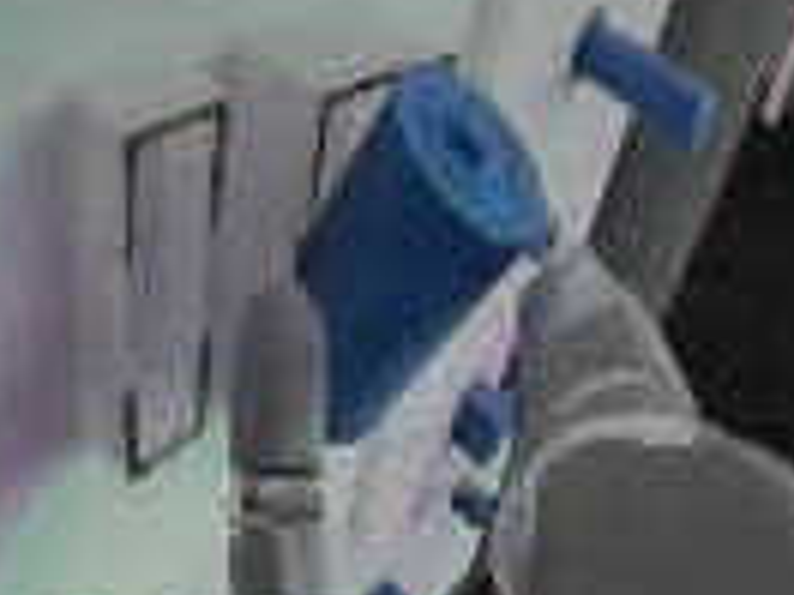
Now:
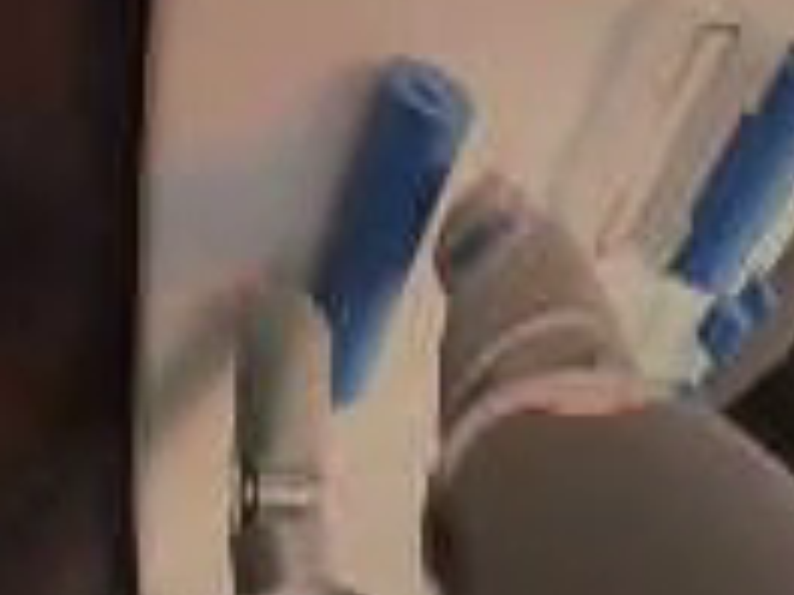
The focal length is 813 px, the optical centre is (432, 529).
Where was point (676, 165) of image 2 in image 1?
[213, 323]
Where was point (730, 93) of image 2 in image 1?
[259, 199]
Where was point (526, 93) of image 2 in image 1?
out of view
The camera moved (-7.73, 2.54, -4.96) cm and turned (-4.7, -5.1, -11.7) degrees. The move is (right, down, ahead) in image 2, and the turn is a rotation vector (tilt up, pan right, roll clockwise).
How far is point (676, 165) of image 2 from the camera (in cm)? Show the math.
Same point in image 1: (213, 323)
Lens distortion: too large to triangulate
Depth ≈ 18.5 cm
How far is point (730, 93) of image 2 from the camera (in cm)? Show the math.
Same point in image 1: (259, 199)
Lens distortion: too large to triangulate
Depth ≈ 17.5 cm
